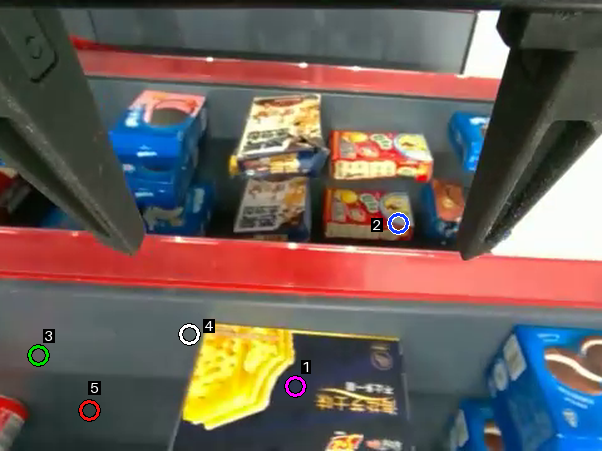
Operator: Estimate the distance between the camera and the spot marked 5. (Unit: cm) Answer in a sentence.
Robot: Looking through the camera, the spot marked 5 is about 44.8 centimetres away.
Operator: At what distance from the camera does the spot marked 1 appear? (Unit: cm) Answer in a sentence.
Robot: From where the picture was taken, the spot marked 1 is about 22.7 centimetres away.
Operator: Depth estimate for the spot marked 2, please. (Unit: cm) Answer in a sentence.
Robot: The spot marked 2 has a depth from the camera of 62.1 centimetres.
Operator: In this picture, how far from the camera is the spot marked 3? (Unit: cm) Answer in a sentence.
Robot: The range from the camera to the spot marked 3 is 37.0 centimetres.
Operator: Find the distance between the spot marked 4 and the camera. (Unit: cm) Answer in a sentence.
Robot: The distance from the camera to the spot marked 4 comes out to 29.3 centimetres.
